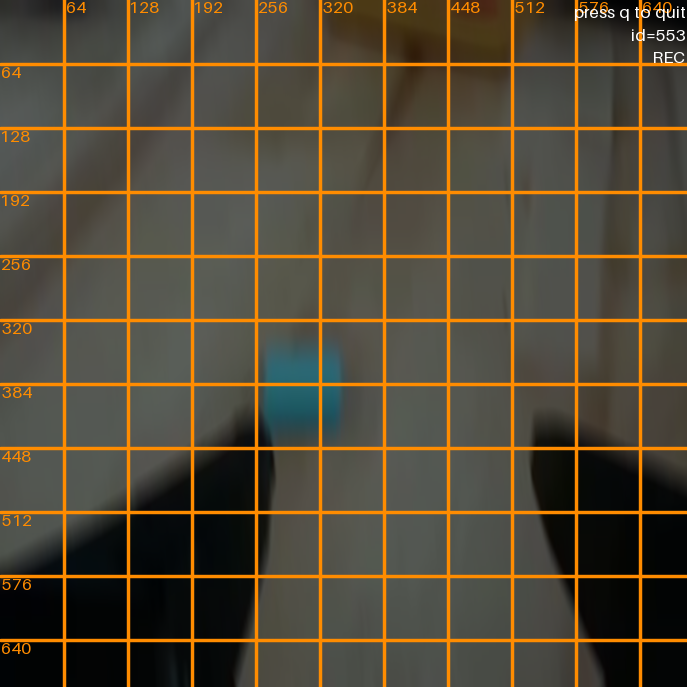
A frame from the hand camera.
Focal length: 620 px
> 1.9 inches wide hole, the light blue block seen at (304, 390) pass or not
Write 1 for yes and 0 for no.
1
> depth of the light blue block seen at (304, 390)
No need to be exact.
9 inches
